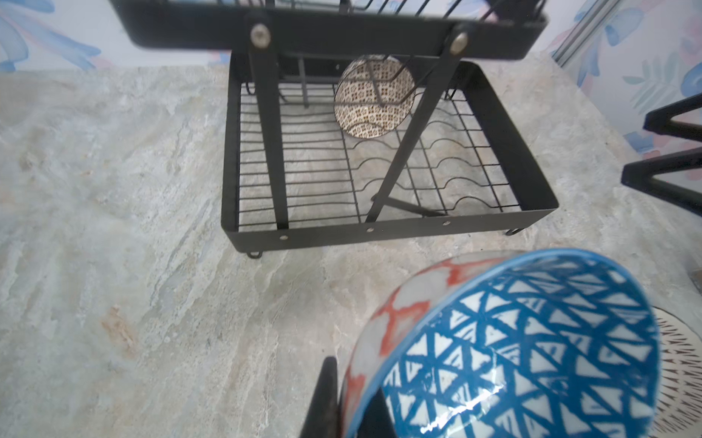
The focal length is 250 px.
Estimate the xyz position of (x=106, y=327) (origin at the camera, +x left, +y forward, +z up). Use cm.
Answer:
(25.0, 25.2, -10.4)

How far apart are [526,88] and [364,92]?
1.434 ft

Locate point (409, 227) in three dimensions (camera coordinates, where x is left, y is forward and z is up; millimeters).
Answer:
(-69, 303, -10)

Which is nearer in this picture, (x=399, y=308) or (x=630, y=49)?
(x=399, y=308)

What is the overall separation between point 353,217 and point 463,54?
0.237 meters

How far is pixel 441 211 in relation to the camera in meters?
0.379

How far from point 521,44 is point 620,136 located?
631 millimetres

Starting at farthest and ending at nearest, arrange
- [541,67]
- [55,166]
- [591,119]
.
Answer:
[541,67] > [591,119] > [55,166]

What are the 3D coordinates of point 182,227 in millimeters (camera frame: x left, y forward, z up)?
(209, 310, -10)

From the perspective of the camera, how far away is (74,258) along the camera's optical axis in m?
0.275

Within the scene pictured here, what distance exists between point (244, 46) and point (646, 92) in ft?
2.706

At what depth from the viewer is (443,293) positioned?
0.218 feet

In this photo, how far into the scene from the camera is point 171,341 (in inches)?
10.09

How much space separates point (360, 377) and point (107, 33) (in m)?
0.566

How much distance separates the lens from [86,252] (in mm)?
280

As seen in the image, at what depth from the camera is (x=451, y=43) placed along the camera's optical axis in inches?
5.12

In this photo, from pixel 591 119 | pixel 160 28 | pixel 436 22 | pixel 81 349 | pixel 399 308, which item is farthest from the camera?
pixel 591 119

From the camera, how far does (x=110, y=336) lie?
9.83 inches

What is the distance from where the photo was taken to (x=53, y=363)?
9.16 inches

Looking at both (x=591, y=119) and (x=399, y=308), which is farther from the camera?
(x=591, y=119)

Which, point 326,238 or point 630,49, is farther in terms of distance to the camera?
point 630,49

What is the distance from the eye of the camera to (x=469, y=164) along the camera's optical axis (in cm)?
42.6

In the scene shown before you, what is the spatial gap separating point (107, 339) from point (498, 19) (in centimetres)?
40.2
